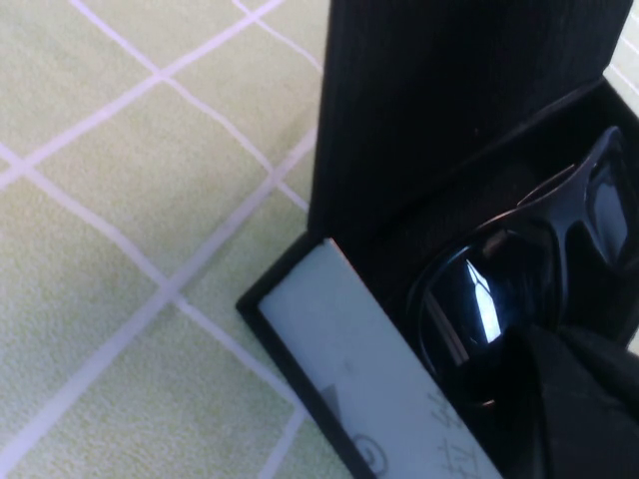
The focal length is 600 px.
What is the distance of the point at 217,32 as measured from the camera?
0.583ft

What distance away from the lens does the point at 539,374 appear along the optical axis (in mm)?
90

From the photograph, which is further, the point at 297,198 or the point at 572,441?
the point at 297,198

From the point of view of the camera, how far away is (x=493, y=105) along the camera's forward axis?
16.1cm

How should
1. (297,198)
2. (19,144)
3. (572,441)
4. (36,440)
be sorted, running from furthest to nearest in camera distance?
(297,198), (19,144), (36,440), (572,441)

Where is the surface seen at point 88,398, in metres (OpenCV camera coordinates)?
(-0.042, 0.028, 0.112)

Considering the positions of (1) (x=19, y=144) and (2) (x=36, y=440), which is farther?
(1) (x=19, y=144)

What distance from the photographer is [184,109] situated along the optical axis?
6.13 inches

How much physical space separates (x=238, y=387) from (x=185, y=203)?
0.147 feet

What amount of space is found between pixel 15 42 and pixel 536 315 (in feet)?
0.443

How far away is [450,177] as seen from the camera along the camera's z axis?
0.162 metres

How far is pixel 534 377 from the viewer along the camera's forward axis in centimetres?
8.9

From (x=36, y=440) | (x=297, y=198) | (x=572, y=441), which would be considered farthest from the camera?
(x=297, y=198)

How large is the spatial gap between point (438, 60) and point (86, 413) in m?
0.099

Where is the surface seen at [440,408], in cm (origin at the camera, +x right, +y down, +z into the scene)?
(2.2, 2.8, 10.4)

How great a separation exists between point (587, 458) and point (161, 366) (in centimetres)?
8.2

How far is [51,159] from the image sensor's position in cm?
13.1

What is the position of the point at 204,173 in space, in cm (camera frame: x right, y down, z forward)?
(-2.7, -1.8, 14.9)

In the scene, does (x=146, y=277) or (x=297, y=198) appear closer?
(x=146, y=277)

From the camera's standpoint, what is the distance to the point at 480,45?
141 mm

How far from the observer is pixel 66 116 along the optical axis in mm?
138

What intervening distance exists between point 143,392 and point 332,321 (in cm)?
4.0

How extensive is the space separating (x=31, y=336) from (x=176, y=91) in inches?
2.95
